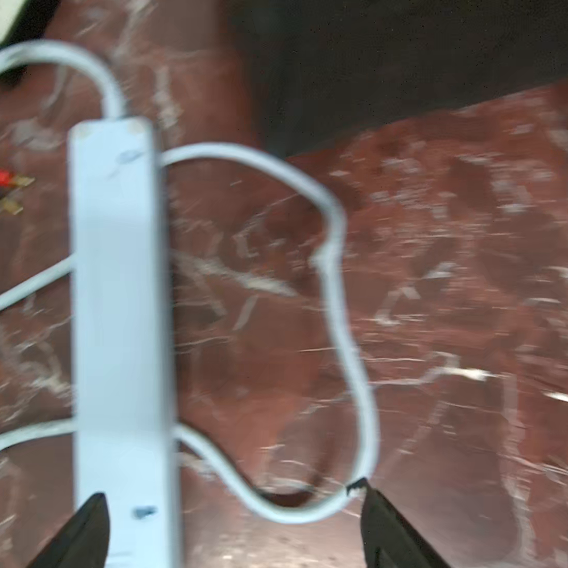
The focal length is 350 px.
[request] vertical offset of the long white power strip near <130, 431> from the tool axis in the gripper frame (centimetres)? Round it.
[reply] down by 3 centimeters
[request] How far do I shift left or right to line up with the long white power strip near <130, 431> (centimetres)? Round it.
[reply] left by 5 centimeters
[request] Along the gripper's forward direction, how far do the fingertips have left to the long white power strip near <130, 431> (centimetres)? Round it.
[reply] 6 centimeters
